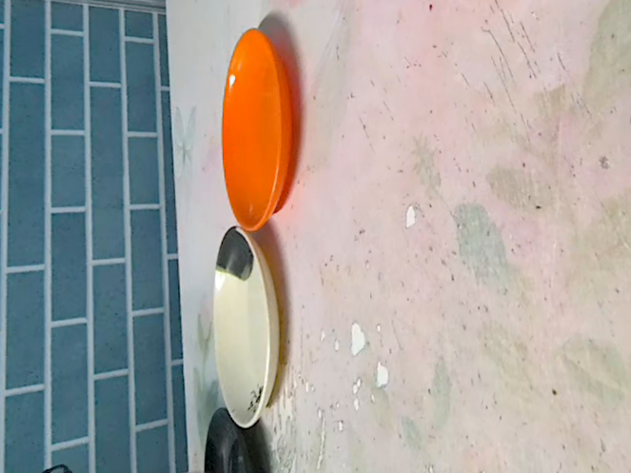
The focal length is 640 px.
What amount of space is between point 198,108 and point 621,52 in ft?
2.02

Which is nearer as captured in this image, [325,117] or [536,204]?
[536,204]

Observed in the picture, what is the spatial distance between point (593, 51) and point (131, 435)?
0.79 metres

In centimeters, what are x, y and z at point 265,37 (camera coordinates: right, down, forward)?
(-3.7, -14.6, 52.3)

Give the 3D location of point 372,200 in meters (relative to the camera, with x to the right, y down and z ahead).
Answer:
(0.036, -0.020, 0.394)

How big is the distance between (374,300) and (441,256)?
0.08m

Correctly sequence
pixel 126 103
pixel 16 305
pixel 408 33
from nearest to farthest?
pixel 408 33 → pixel 16 305 → pixel 126 103

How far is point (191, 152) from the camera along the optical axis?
812mm

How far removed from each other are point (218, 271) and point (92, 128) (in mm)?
371

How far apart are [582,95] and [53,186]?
0.79 m

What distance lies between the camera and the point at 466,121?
30.1cm

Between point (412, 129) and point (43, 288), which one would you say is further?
point (43, 288)

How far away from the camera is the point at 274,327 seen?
0.55m

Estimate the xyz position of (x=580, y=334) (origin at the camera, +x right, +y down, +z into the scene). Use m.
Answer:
(0.102, 0.037, 0.240)

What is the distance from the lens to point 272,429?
0.58 m

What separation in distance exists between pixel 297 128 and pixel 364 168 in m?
0.12

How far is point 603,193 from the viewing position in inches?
8.73

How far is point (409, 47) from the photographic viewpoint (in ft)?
1.13

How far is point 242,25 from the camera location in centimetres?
62.0

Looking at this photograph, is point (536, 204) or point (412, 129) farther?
point (412, 129)

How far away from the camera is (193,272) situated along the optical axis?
31.91 inches

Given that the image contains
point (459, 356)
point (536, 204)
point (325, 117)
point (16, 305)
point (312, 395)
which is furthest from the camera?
point (16, 305)

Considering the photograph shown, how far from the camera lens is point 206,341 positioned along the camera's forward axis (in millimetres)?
772
